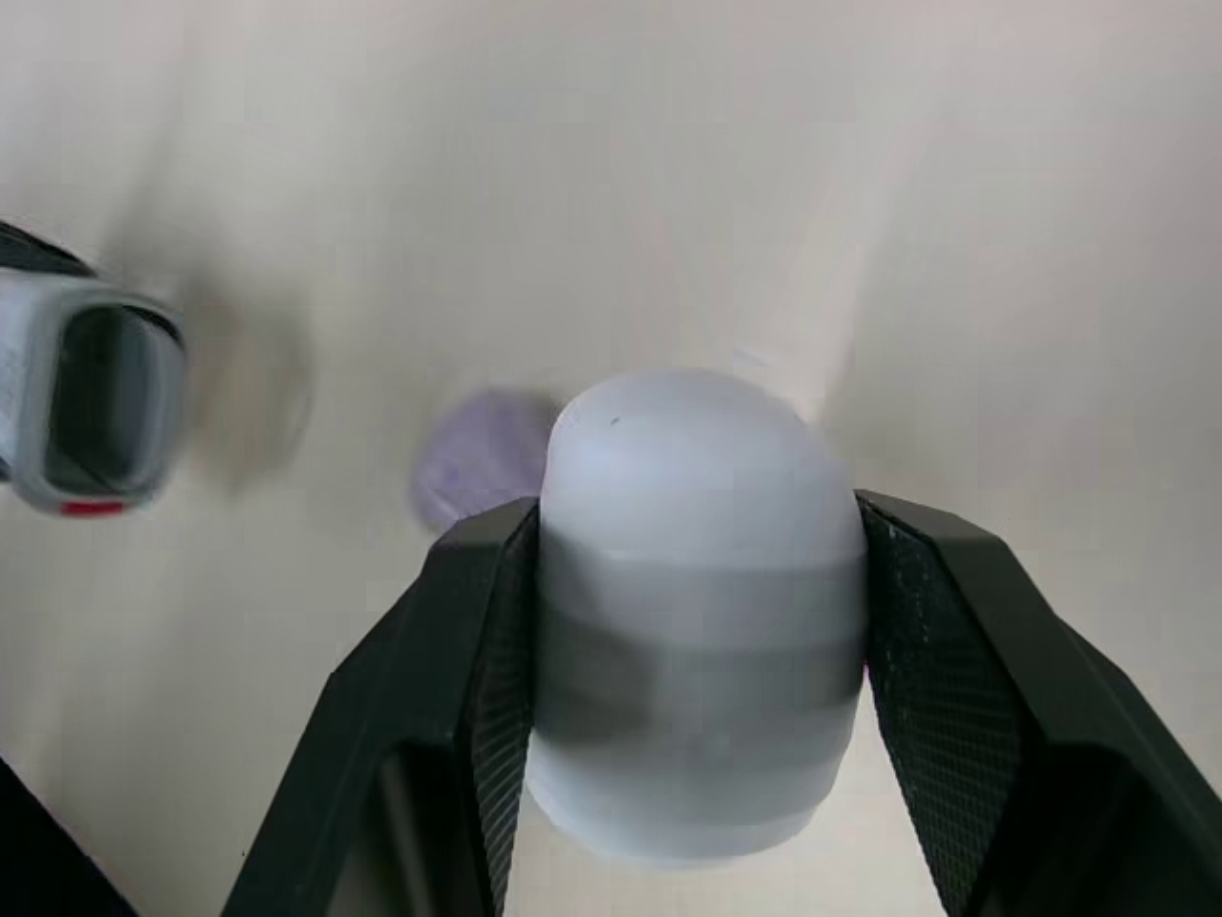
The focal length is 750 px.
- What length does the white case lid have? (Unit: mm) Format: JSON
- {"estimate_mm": 56}
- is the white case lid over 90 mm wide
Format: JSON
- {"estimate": false}
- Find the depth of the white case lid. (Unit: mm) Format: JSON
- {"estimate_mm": 77}
